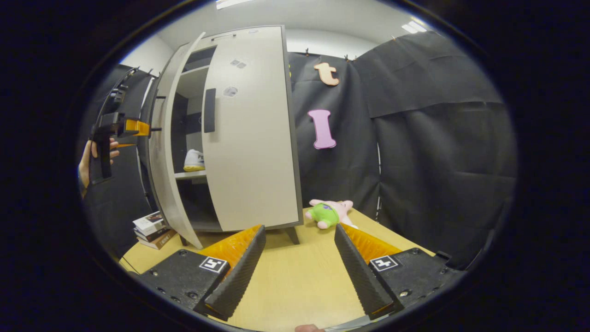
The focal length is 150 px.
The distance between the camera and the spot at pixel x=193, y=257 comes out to 6 cm.
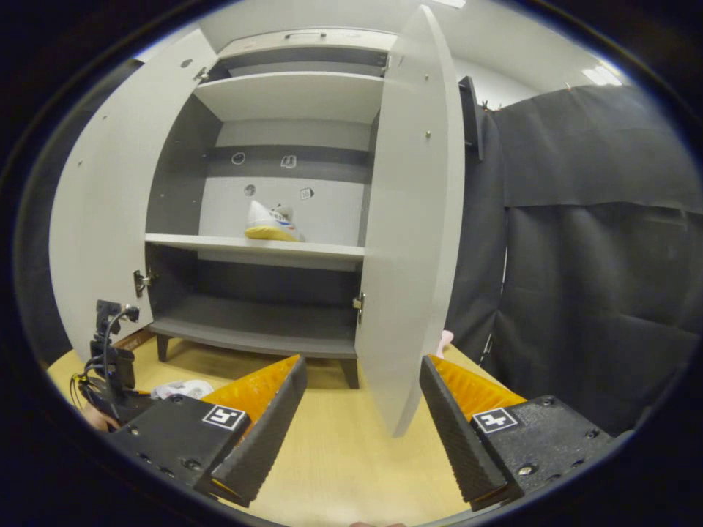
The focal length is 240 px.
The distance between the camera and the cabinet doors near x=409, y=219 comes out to 21 cm.
